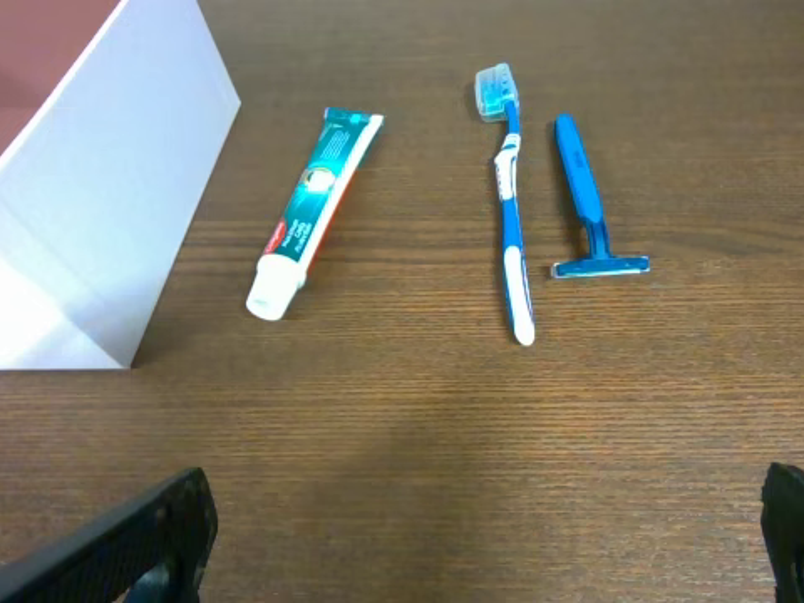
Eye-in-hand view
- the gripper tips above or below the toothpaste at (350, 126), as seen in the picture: below
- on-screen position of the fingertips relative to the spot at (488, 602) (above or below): above
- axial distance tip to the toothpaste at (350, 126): 0.25 meters
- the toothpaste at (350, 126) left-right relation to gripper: left
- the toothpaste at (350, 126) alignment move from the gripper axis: left 0.07 meters; up 0.03 meters
